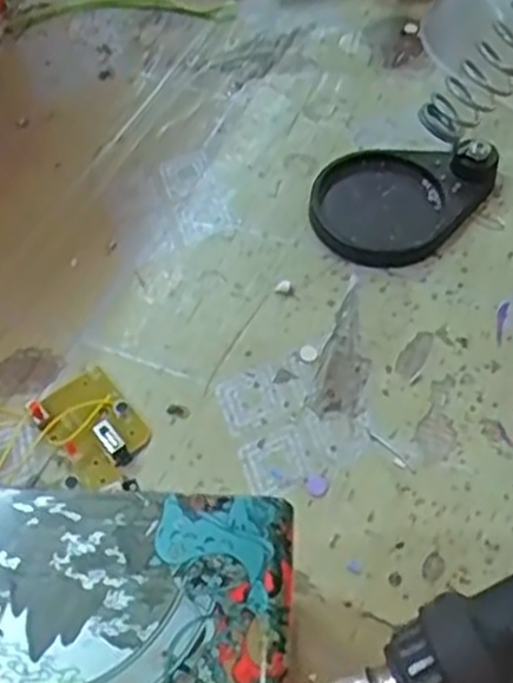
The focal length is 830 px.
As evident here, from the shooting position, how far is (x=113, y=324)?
1.191 feet

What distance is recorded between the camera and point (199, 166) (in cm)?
41.5

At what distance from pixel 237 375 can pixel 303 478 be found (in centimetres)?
5.2

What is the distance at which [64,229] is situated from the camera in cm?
39.2

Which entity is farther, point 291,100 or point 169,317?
point 291,100

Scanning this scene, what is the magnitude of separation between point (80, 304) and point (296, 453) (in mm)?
117

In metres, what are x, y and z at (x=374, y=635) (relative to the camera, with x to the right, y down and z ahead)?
(0.041, 0.100, 0.291)

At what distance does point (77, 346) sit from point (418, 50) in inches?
10.30

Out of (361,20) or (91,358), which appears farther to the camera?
(361,20)

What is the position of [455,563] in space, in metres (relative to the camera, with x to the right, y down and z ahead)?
(0.072, 0.080, 0.304)

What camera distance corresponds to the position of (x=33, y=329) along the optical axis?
363mm

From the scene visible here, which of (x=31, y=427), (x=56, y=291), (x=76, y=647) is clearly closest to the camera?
(x=76, y=647)

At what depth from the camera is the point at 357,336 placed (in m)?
0.356

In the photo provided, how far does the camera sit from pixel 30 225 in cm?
39.3

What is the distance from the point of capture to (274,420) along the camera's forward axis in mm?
337

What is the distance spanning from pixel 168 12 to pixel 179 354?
0.793 feet

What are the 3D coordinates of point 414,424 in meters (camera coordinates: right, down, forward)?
(0.063, 0.033, 0.332)

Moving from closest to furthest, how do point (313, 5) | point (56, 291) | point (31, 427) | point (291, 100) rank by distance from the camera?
point (31, 427), point (56, 291), point (291, 100), point (313, 5)

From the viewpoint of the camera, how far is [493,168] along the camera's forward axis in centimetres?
38.8

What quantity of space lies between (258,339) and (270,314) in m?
0.014

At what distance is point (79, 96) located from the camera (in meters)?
0.447

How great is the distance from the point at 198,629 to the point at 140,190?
25.1 centimetres

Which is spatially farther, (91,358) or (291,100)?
(291,100)
